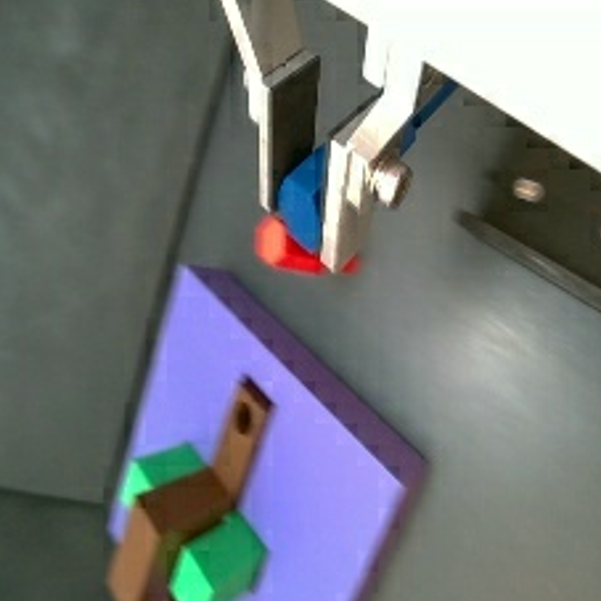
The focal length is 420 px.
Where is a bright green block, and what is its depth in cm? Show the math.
Location: (221, 565)
Endpoints: (192, 540), (237, 596)
Apparent size = √((237 − 192)² + (596 − 540)²) = 72 px
Actual size ≈ 4.8 cm
Distance = focal length × actual size ÷ apparent size = 420 × 4.8 ÷ 72 = 28.0 cm
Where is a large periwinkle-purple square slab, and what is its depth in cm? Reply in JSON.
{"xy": [329, 483], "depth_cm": 28.1}
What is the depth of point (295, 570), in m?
0.295
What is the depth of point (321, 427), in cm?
28.6
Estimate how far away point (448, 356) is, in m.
0.289
